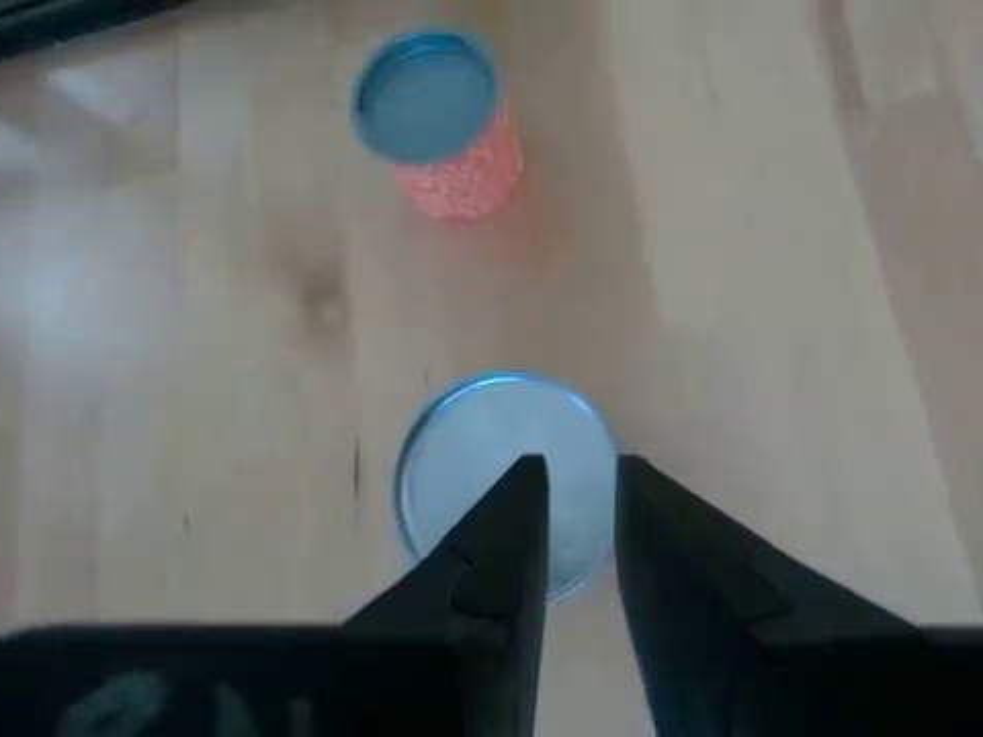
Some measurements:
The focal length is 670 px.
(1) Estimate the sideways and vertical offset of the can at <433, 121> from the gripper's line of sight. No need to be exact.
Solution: I'd say 48 mm left and 53 mm up.
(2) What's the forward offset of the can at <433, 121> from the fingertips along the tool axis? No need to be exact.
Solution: About 191 mm along the axis.
